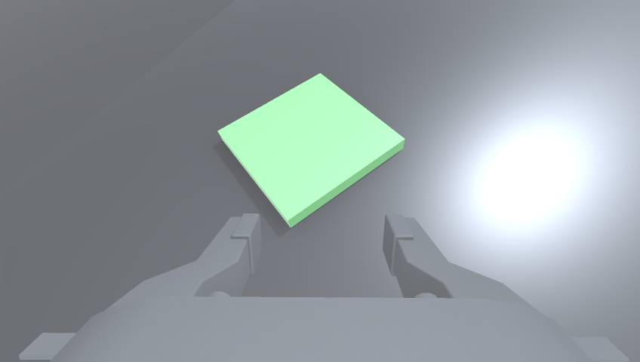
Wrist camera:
How much depth separates the tile at x=309, y=146 from the spot at pixel x=304, y=6 (meters)? Format: JSON
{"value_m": 0.100}

The spot at pixel x=496, y=106 and the spot at pixel x=341, y=250: which of them is farther from the lens? Format: JSON
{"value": "spot at pixel x=496, y=106"}

How far is the spot at pixel x=477, y=182 from me, looking through this camera (meters)? Format: JSON
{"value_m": 0.161}

